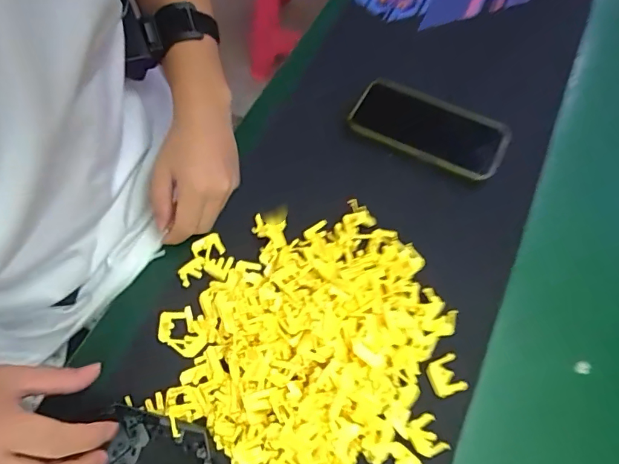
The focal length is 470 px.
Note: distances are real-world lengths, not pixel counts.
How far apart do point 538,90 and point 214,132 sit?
382mm

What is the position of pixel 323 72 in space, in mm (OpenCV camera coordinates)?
(18, -204, 597)

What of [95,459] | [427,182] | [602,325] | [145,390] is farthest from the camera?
[602,325]

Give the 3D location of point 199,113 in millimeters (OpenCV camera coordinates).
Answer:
(-102, -109, 432)

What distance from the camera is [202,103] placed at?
435mm

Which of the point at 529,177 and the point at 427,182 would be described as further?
the point at 427,182

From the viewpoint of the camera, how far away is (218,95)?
1.450ft

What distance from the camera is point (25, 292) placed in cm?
40.5

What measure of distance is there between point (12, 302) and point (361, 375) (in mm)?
305

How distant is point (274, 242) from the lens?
0.456m

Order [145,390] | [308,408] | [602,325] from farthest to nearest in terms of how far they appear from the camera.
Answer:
[602,325], [145,390], [308,408]

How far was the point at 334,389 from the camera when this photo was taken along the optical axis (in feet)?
1.207

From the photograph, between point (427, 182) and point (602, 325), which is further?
point (602, 325)

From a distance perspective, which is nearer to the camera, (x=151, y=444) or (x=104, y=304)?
(x=151, y=444)

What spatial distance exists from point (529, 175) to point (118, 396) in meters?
0.449

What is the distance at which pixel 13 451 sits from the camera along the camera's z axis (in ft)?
0.949

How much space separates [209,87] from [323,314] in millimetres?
236

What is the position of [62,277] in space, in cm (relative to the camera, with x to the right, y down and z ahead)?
(-22.3, 4.1, 42.1)

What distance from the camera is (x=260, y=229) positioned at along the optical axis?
0.467 metres

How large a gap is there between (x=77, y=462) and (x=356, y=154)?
43.1cm

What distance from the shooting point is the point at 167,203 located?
444mm

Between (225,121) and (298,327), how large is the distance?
207 millimetres

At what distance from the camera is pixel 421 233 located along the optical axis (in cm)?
53.5
